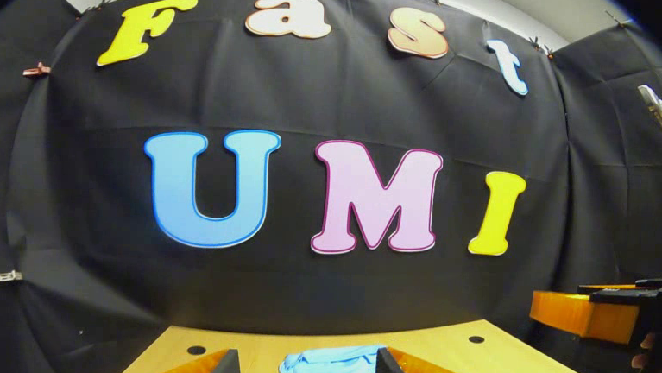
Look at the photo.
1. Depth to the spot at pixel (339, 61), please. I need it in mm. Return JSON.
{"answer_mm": 684}
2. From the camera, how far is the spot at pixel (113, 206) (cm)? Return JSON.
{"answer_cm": 56.6}
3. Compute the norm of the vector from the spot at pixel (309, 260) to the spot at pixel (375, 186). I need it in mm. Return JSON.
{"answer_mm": 266}
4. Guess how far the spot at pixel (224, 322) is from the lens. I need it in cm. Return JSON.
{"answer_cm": 65.9}
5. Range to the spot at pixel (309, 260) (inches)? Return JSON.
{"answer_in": 26.4}
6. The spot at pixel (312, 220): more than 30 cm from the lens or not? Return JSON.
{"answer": true}
